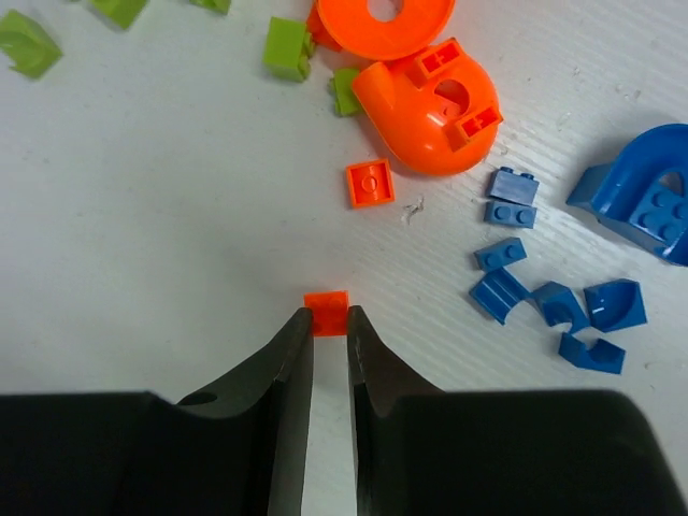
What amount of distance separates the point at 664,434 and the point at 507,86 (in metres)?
0.150

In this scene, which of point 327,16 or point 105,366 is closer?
point 327,16

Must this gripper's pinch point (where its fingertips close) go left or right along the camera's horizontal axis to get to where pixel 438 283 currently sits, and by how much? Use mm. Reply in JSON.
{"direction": "right", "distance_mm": 41}

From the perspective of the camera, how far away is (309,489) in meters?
0.180

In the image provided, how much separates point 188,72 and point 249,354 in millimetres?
115

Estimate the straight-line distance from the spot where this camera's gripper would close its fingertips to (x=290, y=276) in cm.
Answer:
3.1

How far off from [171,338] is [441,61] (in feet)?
0.485

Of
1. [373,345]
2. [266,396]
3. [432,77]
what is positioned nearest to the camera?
[266,396]

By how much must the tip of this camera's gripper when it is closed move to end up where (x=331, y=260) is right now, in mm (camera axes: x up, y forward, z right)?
(19, 20, -1)

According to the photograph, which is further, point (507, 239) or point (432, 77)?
point (507, 239)

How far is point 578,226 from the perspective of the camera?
0.161 metres

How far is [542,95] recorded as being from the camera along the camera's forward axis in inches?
6.20

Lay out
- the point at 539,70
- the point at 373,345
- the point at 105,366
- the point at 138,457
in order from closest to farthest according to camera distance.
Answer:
1. the point at 138,457
2. the point at 373,345
3. the point at 539,70
4. the point at 105,366

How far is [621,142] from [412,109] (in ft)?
0.270

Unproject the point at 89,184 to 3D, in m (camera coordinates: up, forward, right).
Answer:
(0.032, 0.174, -0.106)

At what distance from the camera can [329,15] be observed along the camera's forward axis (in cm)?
14.3

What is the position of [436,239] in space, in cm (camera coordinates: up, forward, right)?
(0.9, 16.6, 3.5)

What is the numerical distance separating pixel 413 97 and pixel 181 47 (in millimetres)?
95

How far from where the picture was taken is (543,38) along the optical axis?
0.510 ft

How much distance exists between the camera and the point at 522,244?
0.163 meters

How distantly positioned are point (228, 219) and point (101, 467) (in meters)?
0.147

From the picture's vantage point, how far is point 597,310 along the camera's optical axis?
15.9 cm

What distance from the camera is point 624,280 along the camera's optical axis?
0.159 meters

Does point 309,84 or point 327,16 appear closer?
point 327,16

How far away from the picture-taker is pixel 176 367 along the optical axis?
17.9cm

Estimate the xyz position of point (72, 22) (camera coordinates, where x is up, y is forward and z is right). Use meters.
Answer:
(0.095, 0.167, -0.109)

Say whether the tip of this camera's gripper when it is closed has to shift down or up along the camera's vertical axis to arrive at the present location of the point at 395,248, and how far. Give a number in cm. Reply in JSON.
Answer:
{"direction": "up", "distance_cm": 2.4}
